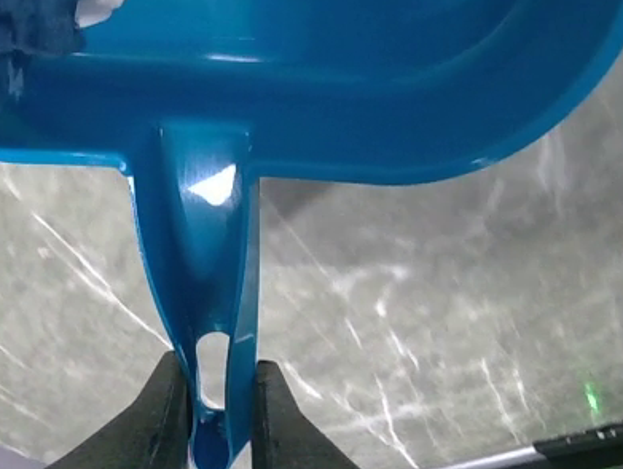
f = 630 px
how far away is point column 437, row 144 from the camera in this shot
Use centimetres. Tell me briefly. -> Point column 437, row 144 has a depth from the camera of 9.8 centimetres.
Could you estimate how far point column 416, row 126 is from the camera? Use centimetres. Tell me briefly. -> In this image, the depth of point column 416, row 126 is roughly 10.2 centimetres.
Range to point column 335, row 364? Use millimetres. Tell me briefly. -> Seen from the camera, point column 335, row 364 lies at a depth of 217 millimetres.
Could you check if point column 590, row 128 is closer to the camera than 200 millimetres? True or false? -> true
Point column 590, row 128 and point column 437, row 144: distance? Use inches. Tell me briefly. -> The real-world distance between point column 590, row 128 and point column 437, row 144 is approximately 2.1 inches.
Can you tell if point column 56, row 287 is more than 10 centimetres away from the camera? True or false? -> true
